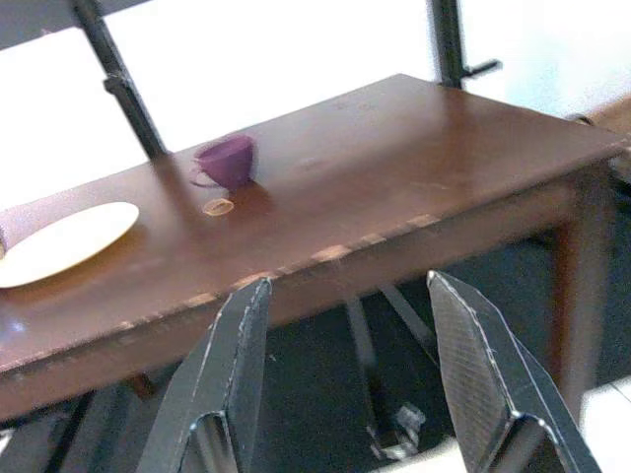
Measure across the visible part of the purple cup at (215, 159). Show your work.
Actual size ≈ 8.2 cm
Edges: (195, 157), (252, 165)
Size in pixels = √((252 − 195)² + (165 − 157)²) = 58 px
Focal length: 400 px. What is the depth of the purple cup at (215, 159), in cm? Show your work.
Distance from the camera = focal length × actual size / size in pixels = 400 × 8.2 / 58 = 56.6 cm
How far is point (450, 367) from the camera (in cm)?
9.6
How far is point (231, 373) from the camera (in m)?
0.072
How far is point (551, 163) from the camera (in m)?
0.388
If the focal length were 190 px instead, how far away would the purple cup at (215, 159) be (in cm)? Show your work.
Distance from the camera = focal length × actual size / size in pixels = 190 × 8.2 / 58 = 26.9 cm
